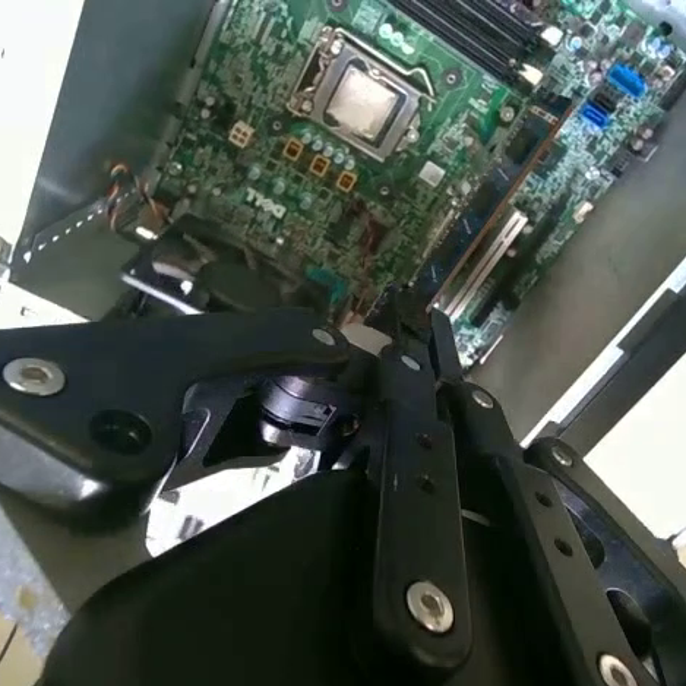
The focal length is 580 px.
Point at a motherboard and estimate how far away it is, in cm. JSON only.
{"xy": [427, 145], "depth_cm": 35.3}
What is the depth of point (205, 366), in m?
0.09
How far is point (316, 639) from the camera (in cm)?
6.1
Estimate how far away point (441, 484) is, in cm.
8.4
